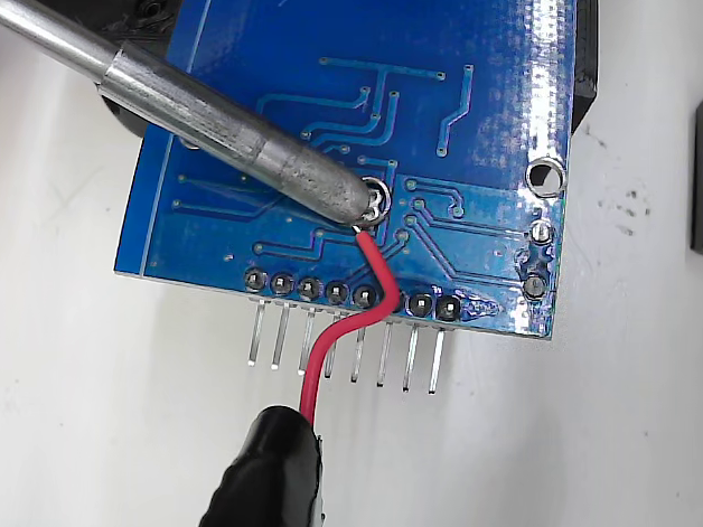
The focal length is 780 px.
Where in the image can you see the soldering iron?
(196, 104)

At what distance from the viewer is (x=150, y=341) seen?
0.231m

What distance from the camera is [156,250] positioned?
151 mm

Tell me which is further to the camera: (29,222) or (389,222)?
(29,222)

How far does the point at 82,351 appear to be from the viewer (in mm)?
232

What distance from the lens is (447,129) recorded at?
15.3cm

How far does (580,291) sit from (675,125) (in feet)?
0.224

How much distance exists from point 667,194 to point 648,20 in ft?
0.217

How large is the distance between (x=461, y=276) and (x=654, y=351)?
106mm

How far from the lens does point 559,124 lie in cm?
15.3

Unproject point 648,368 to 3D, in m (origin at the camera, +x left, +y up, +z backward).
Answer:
(-0.091, -0.032, -0.219)

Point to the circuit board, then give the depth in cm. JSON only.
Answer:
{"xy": [330, 116], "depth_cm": 15.5}

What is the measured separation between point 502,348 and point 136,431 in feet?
0.376

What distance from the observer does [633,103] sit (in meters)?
0.237

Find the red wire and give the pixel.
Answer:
(348, 329)

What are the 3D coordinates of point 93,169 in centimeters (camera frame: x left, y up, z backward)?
(8.7, 3.2, -24.5)

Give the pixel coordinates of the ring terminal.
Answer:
[378,204]

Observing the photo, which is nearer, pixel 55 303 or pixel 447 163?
pixel 447 163

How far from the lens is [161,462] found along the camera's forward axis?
0.732ft

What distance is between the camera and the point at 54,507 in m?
0.222
